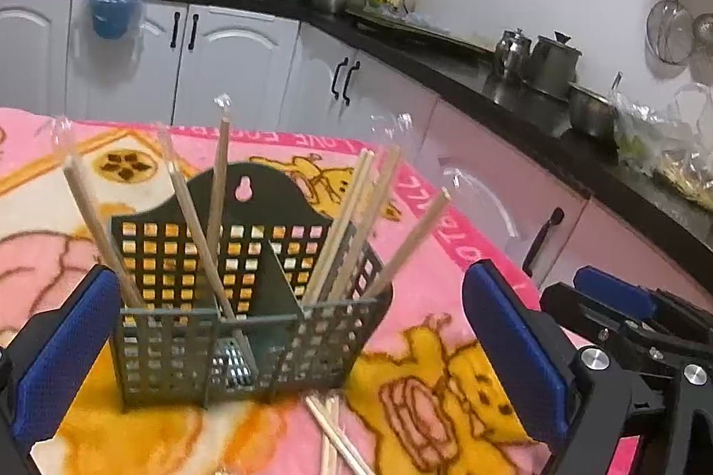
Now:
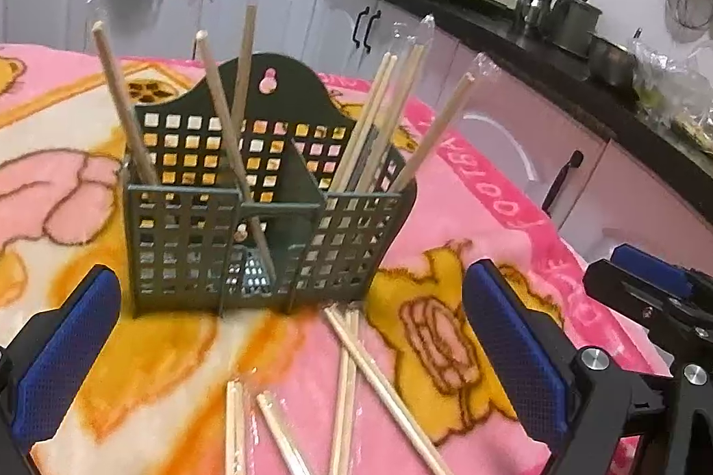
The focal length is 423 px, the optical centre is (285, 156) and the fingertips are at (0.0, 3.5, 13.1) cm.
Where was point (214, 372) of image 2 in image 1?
[202, 463]
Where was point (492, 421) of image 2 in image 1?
out of view
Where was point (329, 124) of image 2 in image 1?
[306, 224]
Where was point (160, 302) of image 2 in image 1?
[147, 399]
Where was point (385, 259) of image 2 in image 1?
[364, 348]
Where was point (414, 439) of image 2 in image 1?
out of view
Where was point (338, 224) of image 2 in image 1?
[314, 328]
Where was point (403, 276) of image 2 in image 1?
[382, 359]
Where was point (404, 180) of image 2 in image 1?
[380, 284]
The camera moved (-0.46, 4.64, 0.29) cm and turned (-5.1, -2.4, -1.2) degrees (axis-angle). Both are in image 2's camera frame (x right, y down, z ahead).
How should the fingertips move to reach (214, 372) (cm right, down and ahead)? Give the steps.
In image 1: (202, 463)
Lens distortion: too large to triangulate
Depth ≈ 23.7 cm
Right of the camera ≈ -4.4 cm
Down from the camera ≈ 13.5 cm
From the fingertips = (right, down, depth) - fingertips = (-4.4, 13.5, 23.7) - (0.0, 3.5, 13.1) = (-4.4, 10.0, 10.6) cm
Between the fingers? no
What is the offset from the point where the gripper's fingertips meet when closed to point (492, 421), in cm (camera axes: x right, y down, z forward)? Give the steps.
In image 1: out of view, so can't triangulate
Depth ≈ 22.8 cm
Right of the camera ≈ 14.6 cm
Down from the camera ≈ 18.7 cm
From the fingertips = (right, down, depth) - fingertips = (14.6, 18.7, 22.8) - (0.0, 3.5, 13.1) = (14.6, 15.2, 9.7) cm
Between the fingers? no
